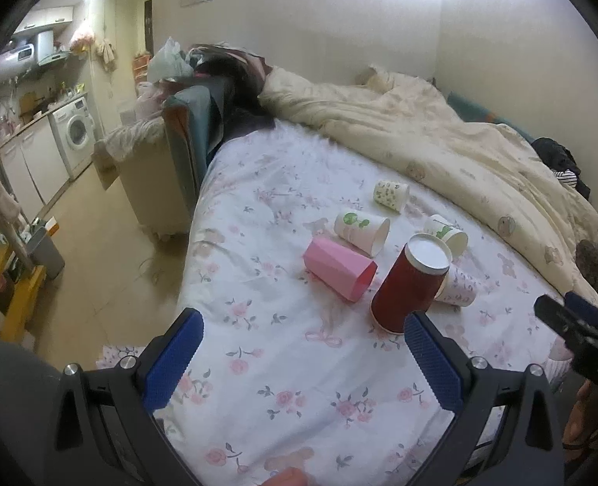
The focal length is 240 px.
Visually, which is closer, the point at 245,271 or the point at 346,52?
the point at 245,271

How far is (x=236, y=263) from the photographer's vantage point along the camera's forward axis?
355mm

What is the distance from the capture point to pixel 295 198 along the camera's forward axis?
0.50 meters

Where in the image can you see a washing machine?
[76, 130]

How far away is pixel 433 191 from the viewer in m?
0.55

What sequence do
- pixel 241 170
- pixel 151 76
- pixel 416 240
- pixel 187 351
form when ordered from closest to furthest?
pixel 187 351 < pixel 416 240 < pixel 241 170 < pixel 151 76

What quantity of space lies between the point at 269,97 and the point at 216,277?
0.93 m

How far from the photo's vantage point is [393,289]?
0.895ft

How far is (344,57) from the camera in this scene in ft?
4.01

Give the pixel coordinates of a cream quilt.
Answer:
(438, 141)

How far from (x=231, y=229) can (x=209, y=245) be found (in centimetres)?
5.3

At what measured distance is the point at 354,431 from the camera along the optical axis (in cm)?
19.7

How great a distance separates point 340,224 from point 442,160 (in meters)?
0.40

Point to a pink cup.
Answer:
[339,272]

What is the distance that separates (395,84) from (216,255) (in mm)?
1379

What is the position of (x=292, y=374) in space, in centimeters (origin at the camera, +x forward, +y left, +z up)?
(24.8, 0.8, -15.2)

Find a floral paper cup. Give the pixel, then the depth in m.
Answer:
[459, 291], 0.294 m

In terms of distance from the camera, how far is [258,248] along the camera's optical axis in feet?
1.29

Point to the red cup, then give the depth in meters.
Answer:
[408,285], 0.251 meters

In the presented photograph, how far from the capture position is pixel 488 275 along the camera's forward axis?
0.36 meters

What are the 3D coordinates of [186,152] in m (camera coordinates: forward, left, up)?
(0.483, 0.260, 0.208)

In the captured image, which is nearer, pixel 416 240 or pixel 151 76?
pixel 416 240

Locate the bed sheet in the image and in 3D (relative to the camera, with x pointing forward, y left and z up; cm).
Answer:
(286, 382), at (23.8, 1.5, -15.9)
